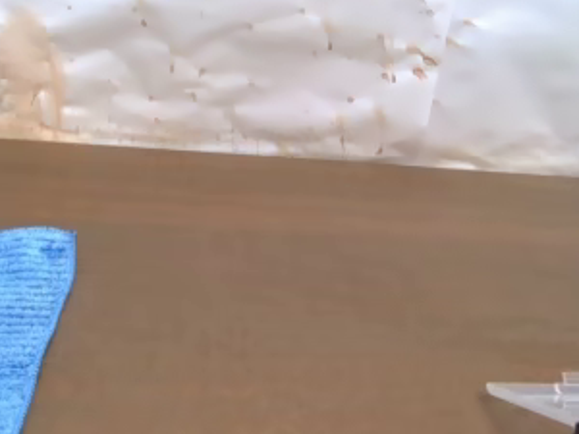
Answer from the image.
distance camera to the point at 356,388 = 36 centimeters.
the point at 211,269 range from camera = 44 centimeters.
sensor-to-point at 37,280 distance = 39 centimeters.
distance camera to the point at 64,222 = 47 centimeters.
